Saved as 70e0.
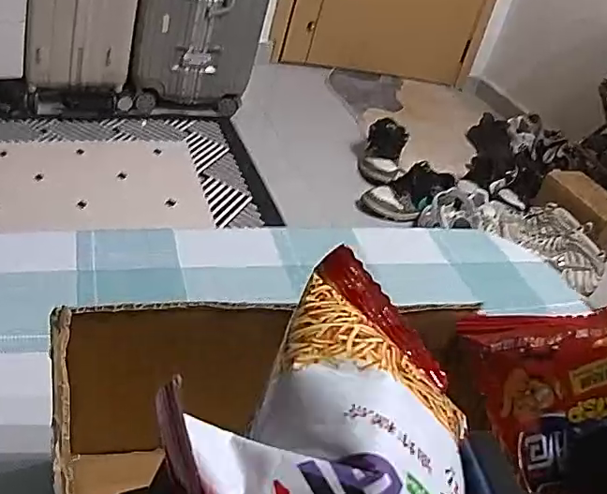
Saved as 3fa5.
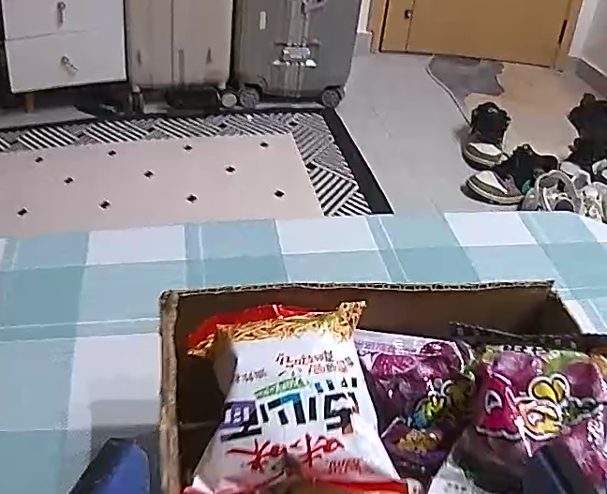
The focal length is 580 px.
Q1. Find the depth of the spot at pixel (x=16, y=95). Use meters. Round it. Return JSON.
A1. {"answer_m": 1.8}

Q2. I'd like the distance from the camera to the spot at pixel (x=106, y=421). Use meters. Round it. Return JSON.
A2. {"answer_m": 0.4}

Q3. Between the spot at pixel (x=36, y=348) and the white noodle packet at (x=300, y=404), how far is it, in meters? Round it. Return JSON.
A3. {"answer_m": 0.3}

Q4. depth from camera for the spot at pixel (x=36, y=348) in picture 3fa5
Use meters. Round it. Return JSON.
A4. {"answer_m": 0.4}

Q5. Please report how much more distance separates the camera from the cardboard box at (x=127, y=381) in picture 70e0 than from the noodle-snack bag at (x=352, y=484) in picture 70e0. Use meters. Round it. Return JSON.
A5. {"answer_m": 0.2}

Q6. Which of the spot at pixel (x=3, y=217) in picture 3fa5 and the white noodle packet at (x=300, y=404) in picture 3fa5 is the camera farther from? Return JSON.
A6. {"answer": "spot at pixel (x=3, y=217) in picture 3fa5"}

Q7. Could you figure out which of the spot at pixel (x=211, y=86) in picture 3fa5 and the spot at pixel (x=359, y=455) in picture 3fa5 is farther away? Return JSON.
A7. {"answer": "spot at pixel (x=211, y=86) in picture 3fa5"}

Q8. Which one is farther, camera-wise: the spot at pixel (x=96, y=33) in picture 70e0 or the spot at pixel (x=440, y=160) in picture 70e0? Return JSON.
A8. {"answer": "spot at pixel (x=440, y=160) in picture 70e0"}

